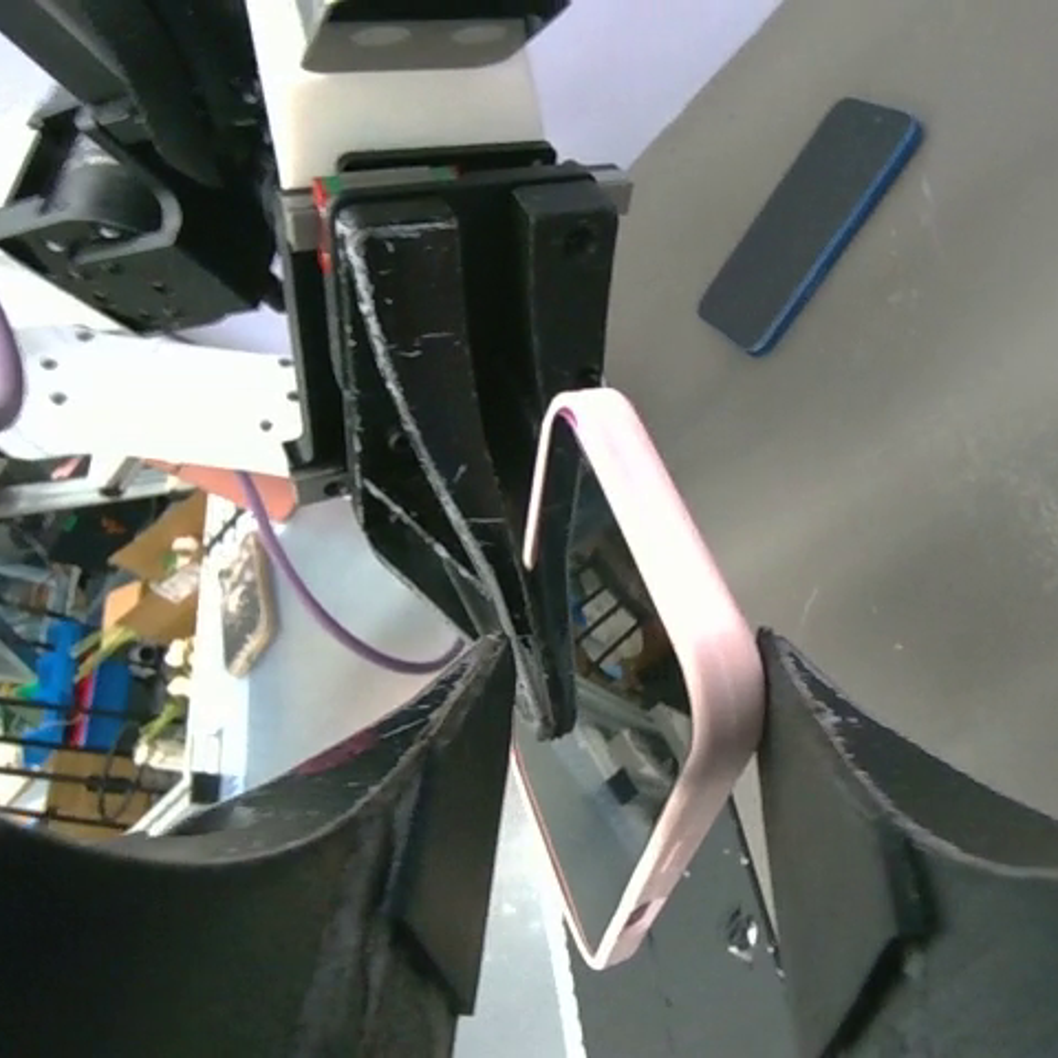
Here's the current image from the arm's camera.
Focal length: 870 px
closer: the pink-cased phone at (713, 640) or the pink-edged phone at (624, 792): the pink-cased phone
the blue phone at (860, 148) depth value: 46cm
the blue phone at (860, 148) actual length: 15cm
